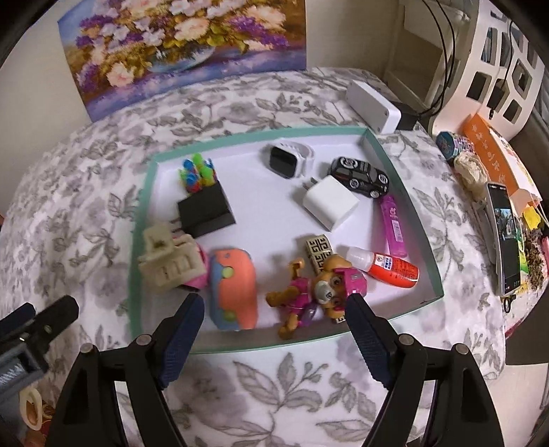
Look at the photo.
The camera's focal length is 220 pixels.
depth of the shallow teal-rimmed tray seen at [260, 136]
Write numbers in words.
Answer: two hundred fifty-five millimetres
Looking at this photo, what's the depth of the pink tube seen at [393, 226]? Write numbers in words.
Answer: one hundred ninety-three millimetres
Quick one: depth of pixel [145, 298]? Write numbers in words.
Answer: one hundred eighty-two millimetres
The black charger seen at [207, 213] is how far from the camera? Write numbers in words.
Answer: one hundred ninety-seven millimetres
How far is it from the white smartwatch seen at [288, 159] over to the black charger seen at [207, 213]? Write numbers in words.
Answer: one hundred four millimetres
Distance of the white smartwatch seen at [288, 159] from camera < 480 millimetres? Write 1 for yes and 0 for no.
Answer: 1
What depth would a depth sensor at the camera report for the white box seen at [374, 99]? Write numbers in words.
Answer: two hundred seventy-one millimetres
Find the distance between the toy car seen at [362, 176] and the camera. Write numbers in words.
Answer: two hundred sixteen millimetres
